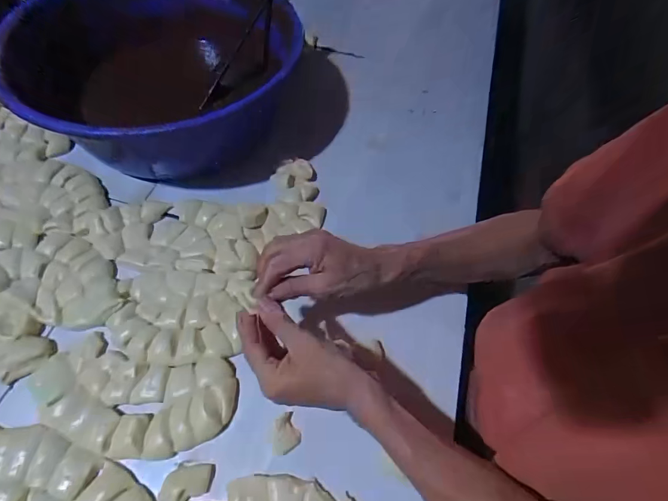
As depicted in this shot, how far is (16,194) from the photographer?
54.2cm

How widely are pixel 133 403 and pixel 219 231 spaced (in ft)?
0.781

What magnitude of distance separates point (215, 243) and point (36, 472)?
0.307 m

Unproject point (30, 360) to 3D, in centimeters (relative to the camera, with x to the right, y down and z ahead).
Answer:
(-35.3, 12.8, 42.4)

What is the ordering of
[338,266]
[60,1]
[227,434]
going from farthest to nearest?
[60,1]
[227,434]
[338,266]

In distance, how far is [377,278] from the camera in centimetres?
37.0

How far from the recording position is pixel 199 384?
0.414 meters

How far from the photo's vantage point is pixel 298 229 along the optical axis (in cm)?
54.2

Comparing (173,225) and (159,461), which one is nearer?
(159,461)

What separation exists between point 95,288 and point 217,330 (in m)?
0.173

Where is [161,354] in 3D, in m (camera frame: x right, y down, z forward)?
(-0.206, 0.125, 0.435)

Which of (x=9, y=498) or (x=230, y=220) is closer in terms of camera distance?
(x=9, y=498)

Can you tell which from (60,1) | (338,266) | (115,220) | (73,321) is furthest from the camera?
(60,1)

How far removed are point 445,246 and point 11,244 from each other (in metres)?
0.572

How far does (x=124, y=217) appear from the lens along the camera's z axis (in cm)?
53.7

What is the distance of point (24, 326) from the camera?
0.440m

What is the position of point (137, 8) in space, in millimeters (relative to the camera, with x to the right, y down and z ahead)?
(-348, -428, 646)

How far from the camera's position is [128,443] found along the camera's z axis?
0.387 metres

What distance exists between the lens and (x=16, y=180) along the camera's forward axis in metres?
0.557

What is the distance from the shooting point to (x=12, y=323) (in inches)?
17.34

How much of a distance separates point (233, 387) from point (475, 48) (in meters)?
1.483

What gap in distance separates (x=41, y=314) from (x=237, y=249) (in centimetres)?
24.9

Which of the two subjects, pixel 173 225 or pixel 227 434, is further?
pixel 173 225
